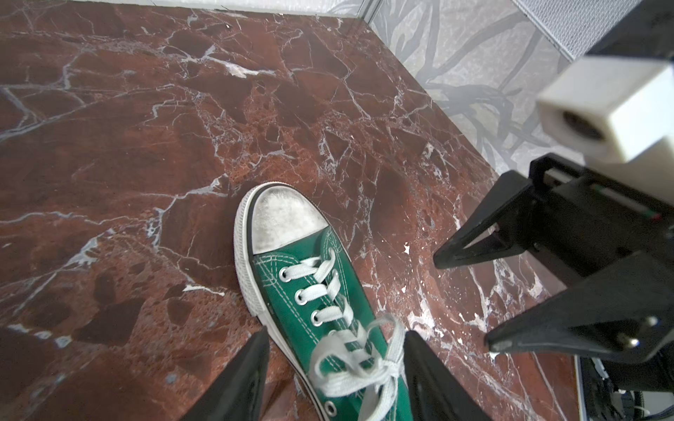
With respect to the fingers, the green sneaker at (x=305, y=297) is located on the left.
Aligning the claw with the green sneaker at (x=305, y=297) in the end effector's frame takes 1.9 cm to the left and 3.7 cm down.
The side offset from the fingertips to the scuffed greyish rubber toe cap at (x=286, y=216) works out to 3.6 cm to the left.
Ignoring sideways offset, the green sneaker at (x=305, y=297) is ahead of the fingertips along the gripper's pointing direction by 6.0 cm.
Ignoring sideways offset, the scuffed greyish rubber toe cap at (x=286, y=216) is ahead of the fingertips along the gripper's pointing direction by 10.2 cm.
